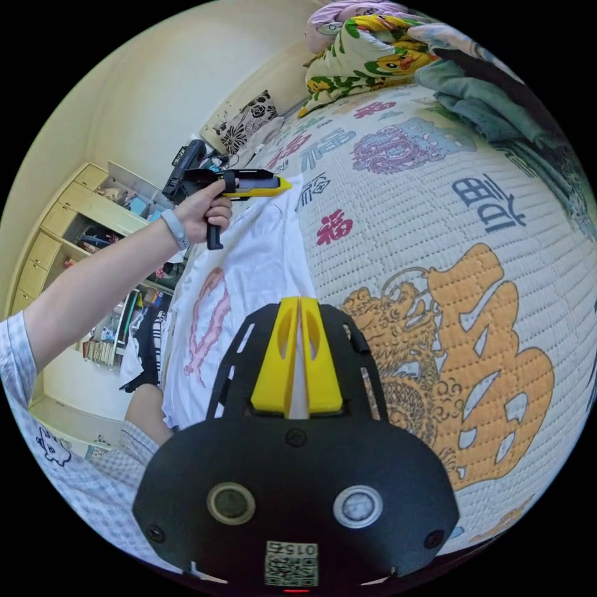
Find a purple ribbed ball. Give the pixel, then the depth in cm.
I don't see any purple ribbed ball in this image.

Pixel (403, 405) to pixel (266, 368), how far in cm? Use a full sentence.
The distance from pixel (403, 405) to pixel (266, 368) is 9 cm.

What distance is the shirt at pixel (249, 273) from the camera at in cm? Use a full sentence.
The shirt at pixel (249, 273) sits 27 cm from the camera.

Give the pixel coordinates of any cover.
(435, 249)

